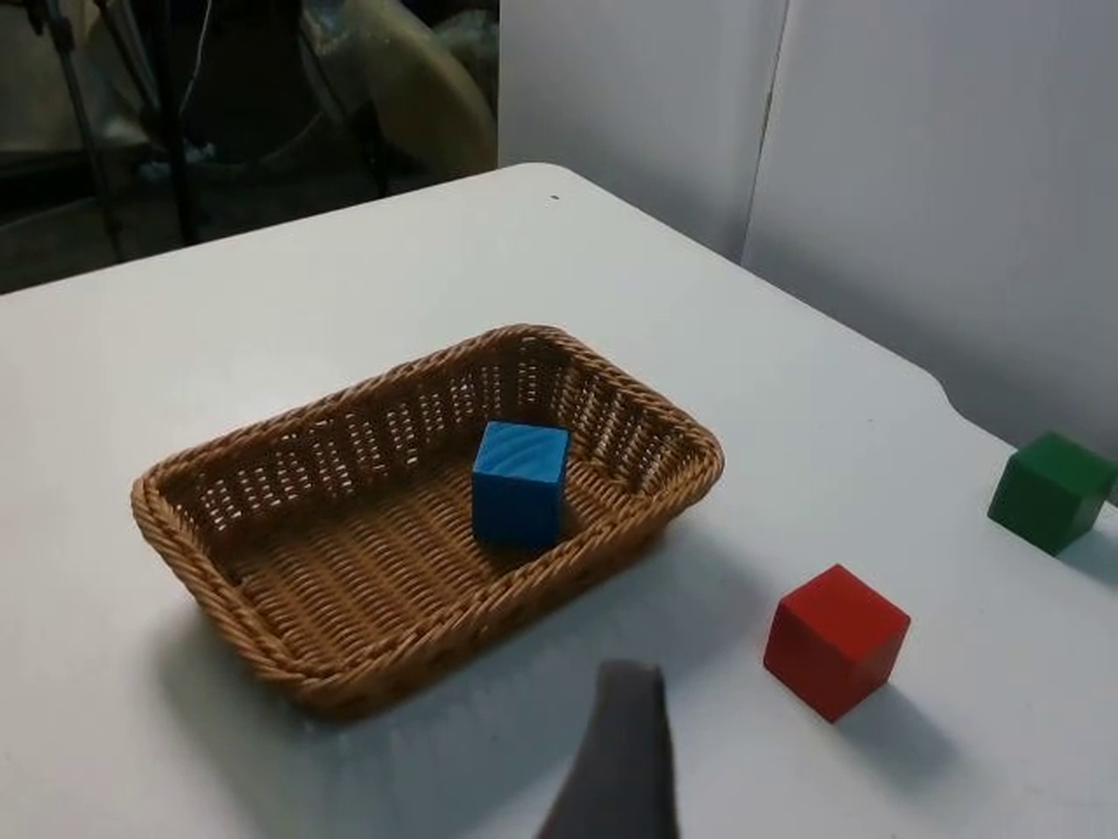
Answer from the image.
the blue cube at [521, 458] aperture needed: 53 millimetres.
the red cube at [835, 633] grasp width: 73 millimetres.
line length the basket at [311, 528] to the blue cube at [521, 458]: 135 millimetres.
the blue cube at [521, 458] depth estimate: 609 millimetres.
